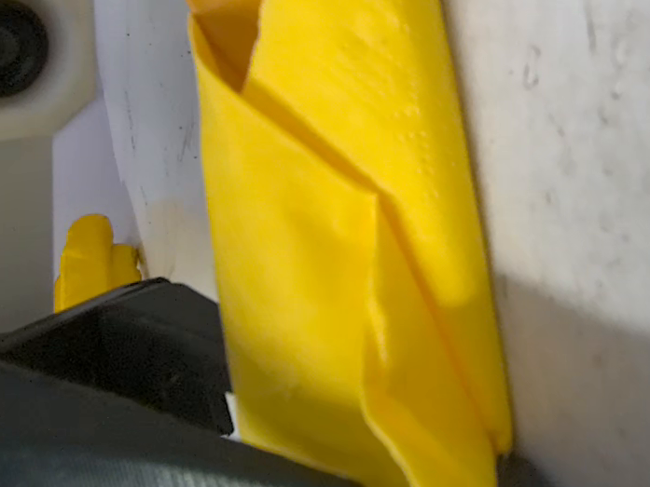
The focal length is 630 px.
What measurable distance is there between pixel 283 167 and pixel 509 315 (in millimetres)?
42

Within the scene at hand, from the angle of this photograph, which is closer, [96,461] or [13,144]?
[96,461]

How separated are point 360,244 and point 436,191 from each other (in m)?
0.016

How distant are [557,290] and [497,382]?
19mm

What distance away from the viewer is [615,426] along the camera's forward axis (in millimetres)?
76

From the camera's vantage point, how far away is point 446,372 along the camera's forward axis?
3.63 inches

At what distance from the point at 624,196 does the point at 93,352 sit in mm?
127

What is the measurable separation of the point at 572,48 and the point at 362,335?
0.180ft

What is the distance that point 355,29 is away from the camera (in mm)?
88

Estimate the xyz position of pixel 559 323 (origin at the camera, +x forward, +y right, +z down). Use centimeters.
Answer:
(8.1, 3.1, 1.0)

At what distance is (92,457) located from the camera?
0.112m

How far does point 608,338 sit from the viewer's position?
0.073 m

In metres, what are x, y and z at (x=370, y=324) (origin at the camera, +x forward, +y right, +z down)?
(0.094, 0.007, 0.010)

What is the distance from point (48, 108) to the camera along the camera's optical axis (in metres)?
0.147

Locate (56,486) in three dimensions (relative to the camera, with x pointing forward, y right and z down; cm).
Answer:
(11.4, -3.7, 3.3)

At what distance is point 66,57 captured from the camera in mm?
146

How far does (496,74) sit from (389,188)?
22mm

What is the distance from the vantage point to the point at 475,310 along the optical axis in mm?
90

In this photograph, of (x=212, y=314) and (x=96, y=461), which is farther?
(x=212, y=314)

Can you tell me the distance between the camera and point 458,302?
0.090 meters
